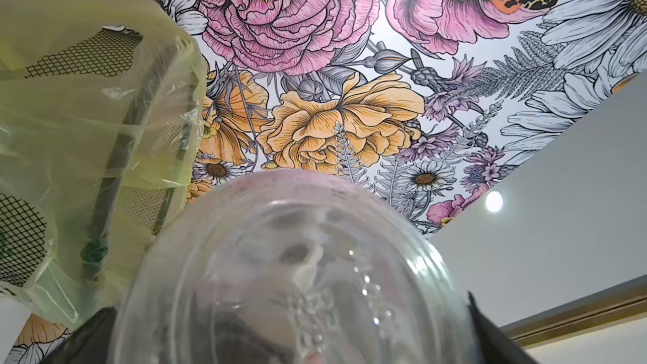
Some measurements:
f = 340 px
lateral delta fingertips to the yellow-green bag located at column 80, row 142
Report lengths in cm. left: 11.0
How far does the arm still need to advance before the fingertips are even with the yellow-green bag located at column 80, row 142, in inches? 3.8
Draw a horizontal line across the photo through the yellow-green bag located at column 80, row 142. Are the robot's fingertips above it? no
